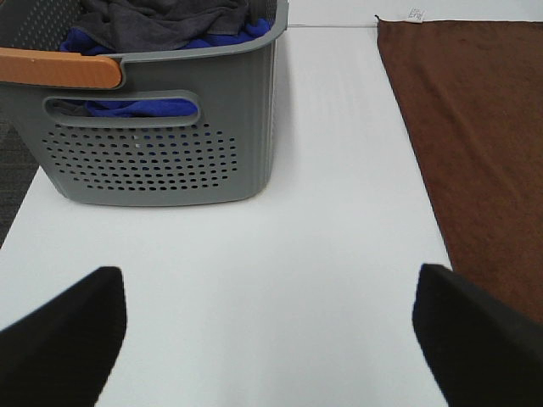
Along the approach vector, what's the offset from the TCP to the grey perforated basket at 209,156, in cm?

27.1 centimeters

Is the grey perforated basket at 209,156 rightward of where the gripper currently is?

No

